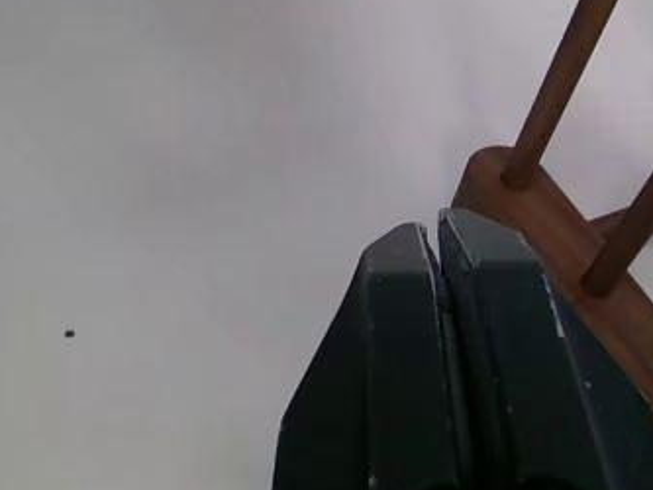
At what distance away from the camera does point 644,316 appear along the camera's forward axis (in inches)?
7.42

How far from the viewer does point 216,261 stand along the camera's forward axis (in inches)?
7.98

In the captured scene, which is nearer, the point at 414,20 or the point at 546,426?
the point at 546,426

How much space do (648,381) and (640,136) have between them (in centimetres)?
10.8

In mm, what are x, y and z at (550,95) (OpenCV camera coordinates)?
(56, -38, 191)

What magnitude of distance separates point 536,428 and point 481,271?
1.9 centimetres

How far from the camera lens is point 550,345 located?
6.8 cm

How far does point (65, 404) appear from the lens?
6.93 inches

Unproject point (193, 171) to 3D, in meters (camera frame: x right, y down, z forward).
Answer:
(-0.037, -0.021, 0.220)

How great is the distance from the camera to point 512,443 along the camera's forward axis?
0.06 m

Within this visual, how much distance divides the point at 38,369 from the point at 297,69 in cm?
12.4

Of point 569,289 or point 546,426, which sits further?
point 569,289

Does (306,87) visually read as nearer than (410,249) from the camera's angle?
No

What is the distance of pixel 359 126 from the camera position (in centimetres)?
24.0

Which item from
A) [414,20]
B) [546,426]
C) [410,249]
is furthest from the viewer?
[414,20]

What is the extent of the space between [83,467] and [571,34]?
14.7 cm

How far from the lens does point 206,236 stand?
8.16 inches

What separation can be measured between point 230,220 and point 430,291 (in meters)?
0.14

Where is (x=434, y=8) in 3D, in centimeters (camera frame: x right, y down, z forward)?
(4.0, -8.8, 28.1)

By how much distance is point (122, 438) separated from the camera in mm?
173

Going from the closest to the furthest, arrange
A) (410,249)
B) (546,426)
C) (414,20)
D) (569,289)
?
(546,426) < (410,249) < (569,289) < (414,20)

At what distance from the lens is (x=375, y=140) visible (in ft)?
0.78

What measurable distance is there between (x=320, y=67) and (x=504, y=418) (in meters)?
0.20
